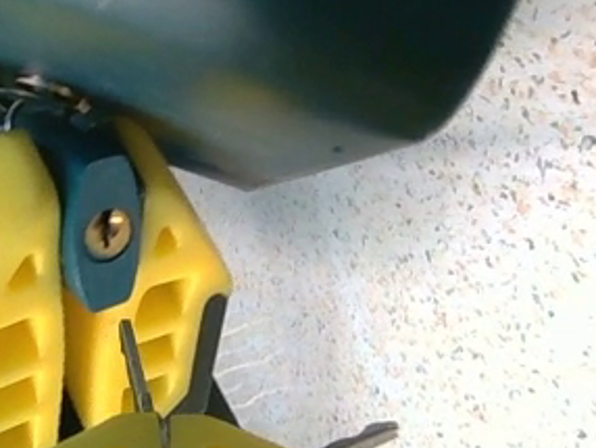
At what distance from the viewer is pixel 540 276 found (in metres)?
0.26

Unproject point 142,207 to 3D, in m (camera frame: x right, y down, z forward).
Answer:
(-0.024, -0.003, 0.123)

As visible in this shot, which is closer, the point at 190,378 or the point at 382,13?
the point at 382,13

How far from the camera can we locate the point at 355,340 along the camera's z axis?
394mm

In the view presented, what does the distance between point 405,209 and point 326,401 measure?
17.4 centimetres

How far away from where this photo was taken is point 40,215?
11.3cm

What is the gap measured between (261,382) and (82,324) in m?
0.44

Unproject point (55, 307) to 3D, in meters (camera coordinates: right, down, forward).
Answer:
(-0.037, 0.013, 0.122)

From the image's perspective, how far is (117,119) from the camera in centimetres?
12.1

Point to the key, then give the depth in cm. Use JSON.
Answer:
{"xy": [136, 376], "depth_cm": 13.6}

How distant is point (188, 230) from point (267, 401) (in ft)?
1.47

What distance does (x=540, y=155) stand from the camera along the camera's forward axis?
237 millimetres

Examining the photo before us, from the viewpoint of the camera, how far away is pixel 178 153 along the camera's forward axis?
0.13m

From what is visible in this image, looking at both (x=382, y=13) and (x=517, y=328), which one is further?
(x=517, y=328)

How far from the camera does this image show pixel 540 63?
225mm

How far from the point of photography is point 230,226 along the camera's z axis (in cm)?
51.5

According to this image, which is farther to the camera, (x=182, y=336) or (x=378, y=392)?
(x=378, y=392)

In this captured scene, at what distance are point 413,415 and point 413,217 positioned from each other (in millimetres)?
99
